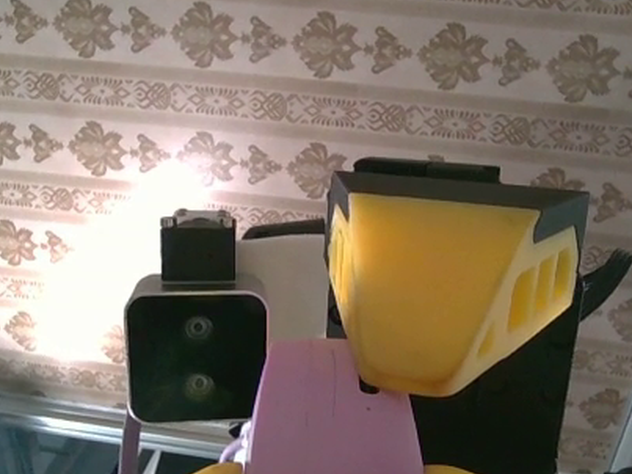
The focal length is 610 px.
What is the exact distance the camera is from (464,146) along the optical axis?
68.9 cm

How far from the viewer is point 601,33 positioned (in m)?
0.622

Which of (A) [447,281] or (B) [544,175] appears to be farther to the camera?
(B) [544,175]

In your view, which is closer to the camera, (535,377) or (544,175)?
(535,377)

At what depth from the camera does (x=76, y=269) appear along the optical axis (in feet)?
2.734

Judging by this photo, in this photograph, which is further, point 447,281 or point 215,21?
point 215,21

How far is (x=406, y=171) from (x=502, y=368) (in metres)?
0.059

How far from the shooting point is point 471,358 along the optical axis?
9.3 centimetres

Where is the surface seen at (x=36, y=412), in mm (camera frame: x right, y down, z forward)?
(-427, 268, 929)

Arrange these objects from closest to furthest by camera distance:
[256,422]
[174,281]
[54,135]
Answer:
1. [256,422]
2. [174,281]
3. [54,135]

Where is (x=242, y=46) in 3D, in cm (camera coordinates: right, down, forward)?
(-8.0, -20.8, 68.2)

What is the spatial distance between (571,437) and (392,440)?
84.1 centimetres

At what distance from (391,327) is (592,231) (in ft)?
2.231

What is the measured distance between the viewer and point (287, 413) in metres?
0.090

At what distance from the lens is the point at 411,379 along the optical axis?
9.3cm

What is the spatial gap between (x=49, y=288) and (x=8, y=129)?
0.222m

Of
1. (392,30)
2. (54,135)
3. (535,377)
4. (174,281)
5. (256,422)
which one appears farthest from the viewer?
(54,135)

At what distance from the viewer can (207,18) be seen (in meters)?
0.675

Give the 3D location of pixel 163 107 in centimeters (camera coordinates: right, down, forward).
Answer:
(-17.7, -15.0, 72.3)

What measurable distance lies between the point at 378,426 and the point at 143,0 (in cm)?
68.3

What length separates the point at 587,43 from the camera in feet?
2.060

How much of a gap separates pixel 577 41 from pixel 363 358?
63.2cm

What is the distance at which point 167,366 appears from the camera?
0.587ft
